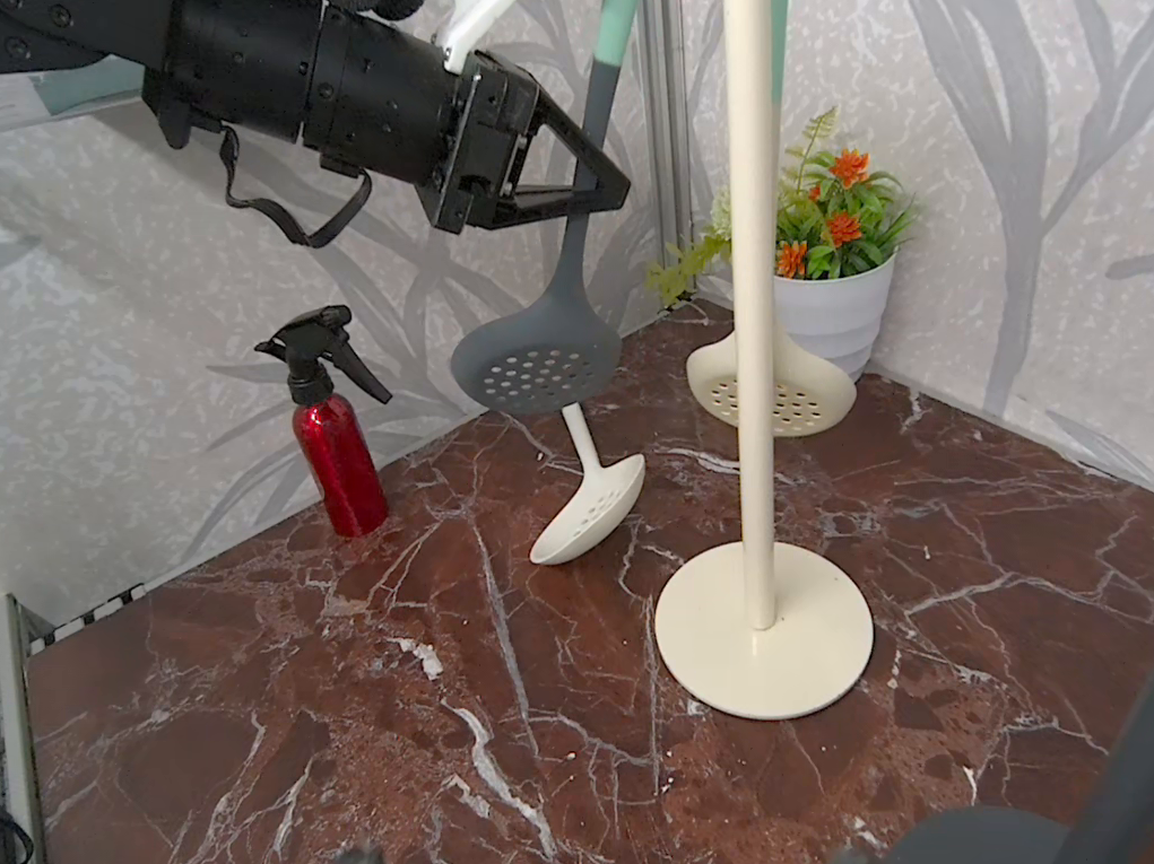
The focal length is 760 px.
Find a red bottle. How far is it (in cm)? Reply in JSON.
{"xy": [309, 341], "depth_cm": 54.3}
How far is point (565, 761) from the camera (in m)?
0.450
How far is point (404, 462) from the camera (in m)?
0.703
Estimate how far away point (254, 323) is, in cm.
67.0
